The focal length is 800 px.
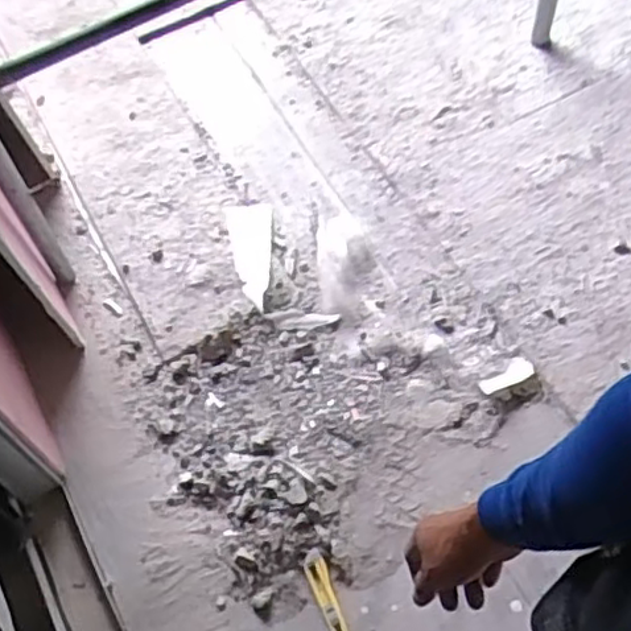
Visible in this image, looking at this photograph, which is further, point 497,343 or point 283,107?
point 283,107

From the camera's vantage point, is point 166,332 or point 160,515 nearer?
point 160,515

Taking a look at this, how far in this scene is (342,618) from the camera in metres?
1.28

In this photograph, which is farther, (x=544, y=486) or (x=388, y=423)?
(x=388, y=423)

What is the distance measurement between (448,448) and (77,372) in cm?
70.1

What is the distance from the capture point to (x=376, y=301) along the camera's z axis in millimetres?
1559

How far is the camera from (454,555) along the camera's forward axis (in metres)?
0.70

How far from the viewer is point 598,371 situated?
1464 millimetres

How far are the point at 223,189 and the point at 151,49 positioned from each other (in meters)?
0.47

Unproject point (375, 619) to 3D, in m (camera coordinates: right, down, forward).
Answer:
(0.096, 0.489, 1.277)

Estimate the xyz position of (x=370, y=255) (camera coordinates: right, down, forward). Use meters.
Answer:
(0.107, -0.118, 1.609)

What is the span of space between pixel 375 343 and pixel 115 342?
0.50m

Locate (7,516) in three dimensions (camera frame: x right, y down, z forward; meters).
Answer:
(-0.510, 0.333, 1.285)

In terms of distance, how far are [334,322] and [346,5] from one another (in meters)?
0.90

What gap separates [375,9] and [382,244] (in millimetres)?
713

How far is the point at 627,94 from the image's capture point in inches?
71.91

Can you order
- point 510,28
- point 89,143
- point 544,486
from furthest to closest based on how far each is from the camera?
point 510,28
point 89,143
point 544,486

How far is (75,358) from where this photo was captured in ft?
4.93

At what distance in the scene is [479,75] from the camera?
1867mm

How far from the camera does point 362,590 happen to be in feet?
4.25

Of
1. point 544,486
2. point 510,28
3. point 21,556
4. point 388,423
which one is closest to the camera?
point 544,486

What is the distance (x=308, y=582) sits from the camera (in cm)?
129.7

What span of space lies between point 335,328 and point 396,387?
163 mm
